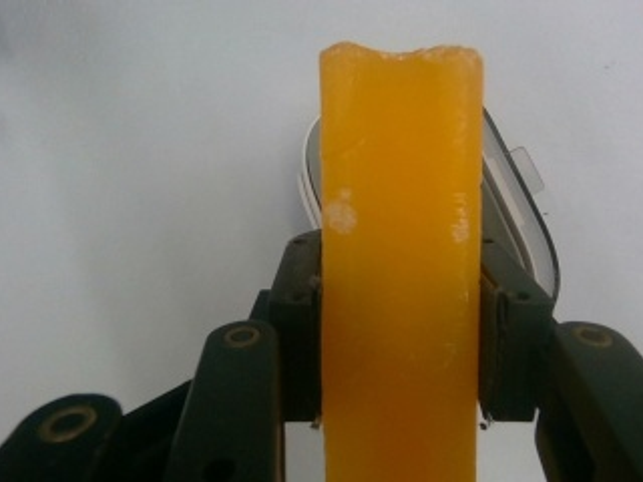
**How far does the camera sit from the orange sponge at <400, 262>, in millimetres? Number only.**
77

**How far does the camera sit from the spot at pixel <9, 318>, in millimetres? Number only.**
233

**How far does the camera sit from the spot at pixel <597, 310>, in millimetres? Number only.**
217

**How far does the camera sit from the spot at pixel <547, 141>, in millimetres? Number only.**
236

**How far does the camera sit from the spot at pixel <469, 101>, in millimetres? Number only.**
74

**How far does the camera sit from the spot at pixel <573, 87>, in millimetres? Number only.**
242

